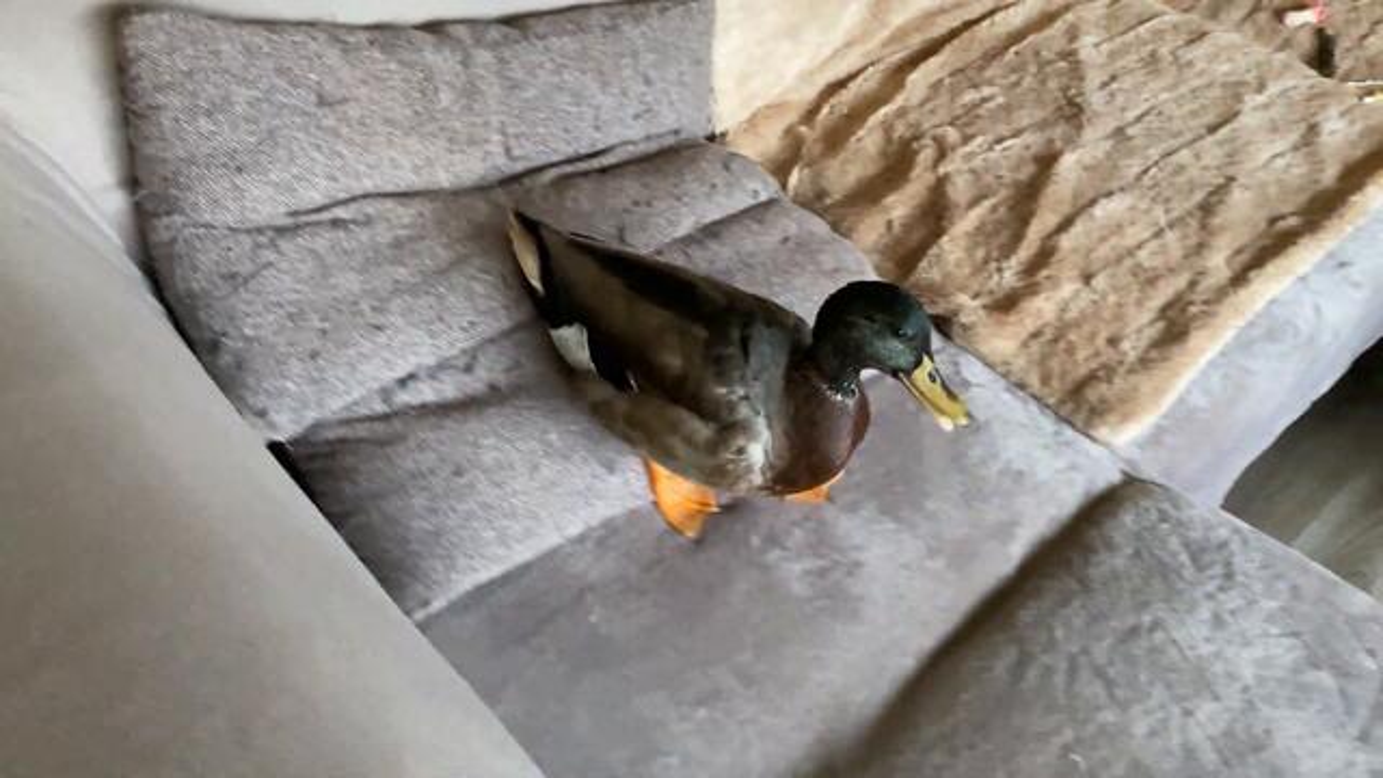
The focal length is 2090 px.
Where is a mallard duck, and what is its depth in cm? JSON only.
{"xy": [722, 368], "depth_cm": 169.2}
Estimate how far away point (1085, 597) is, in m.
1.737
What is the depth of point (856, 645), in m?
1.699
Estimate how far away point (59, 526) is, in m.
1.370
